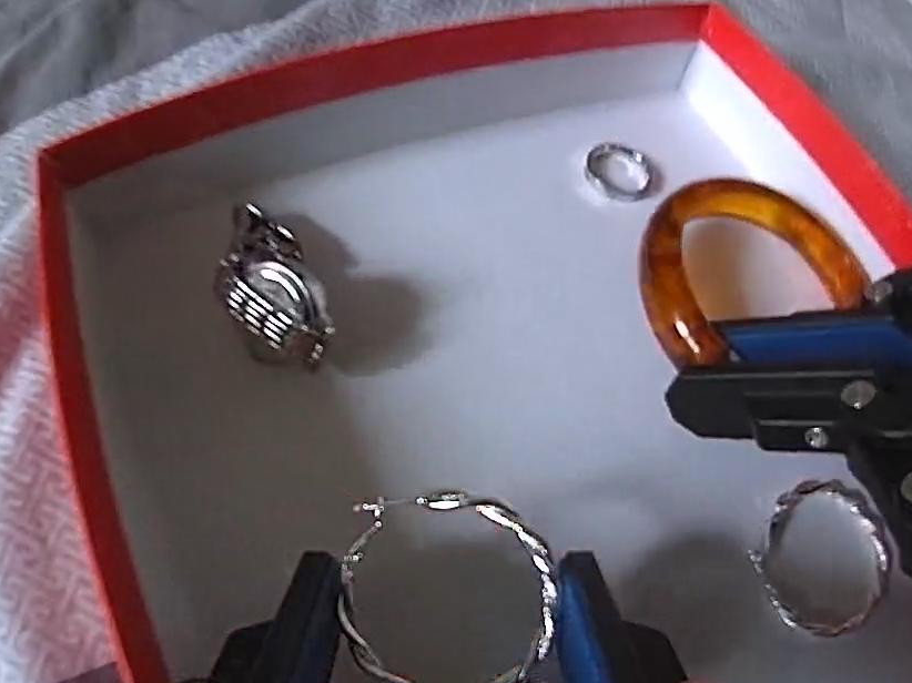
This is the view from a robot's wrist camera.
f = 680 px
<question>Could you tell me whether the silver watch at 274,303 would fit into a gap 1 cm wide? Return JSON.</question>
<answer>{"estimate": false}</answer>
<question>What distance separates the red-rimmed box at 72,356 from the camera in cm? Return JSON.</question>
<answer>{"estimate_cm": 11.9}</answer>
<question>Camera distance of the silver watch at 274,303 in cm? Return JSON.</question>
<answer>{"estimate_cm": 14.7}</answer>
